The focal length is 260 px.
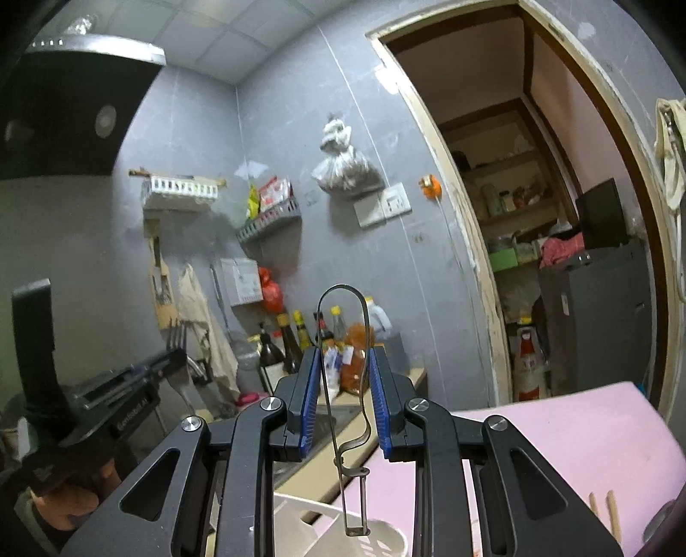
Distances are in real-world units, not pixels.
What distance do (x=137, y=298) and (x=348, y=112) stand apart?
0.91 meters

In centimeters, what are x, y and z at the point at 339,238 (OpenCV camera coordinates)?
(-0.3, -15.5, 85.4)

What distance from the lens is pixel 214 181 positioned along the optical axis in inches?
30.35

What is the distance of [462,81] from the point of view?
1.39 m

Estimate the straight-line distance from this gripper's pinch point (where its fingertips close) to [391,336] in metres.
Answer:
0.60

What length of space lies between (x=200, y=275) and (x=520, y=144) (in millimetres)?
2175

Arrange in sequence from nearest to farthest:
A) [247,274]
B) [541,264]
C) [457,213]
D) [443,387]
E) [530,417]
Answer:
[530,417], [457,213], [443,387], [247,274], [541,264]

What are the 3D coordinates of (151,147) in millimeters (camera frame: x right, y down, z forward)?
(-685, -504, 678)

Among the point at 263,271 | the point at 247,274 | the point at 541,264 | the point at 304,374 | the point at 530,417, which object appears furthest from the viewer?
the point at 541,264

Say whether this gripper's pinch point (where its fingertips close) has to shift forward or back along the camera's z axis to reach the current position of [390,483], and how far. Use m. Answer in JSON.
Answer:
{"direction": "forward", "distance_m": 0.161}

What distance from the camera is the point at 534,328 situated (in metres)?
1.34

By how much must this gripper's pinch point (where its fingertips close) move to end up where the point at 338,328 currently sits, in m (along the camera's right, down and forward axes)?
(-0.006, 0.104, 0.741)

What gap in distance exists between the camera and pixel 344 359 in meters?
0.72

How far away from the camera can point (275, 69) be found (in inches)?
37.10

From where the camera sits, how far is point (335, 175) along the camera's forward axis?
730 millimetres

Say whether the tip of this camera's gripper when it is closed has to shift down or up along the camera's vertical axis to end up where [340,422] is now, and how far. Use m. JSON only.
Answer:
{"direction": "down", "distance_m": 0.271}

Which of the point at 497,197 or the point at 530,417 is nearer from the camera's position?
the point at 530,417

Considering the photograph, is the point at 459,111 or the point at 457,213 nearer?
the point at 457,213

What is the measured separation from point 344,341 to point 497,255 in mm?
1358

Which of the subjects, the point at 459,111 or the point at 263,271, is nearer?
the point at 263,271

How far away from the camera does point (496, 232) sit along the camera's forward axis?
1.66 m

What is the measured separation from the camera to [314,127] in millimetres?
859

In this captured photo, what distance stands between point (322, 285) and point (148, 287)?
575 millimetres

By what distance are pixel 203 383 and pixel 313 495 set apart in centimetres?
53.5

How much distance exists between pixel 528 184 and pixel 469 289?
1539 mm

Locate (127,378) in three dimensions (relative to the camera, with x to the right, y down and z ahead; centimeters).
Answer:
(-17.4, 7.5, 15.3)

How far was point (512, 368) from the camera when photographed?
1389 millimetres
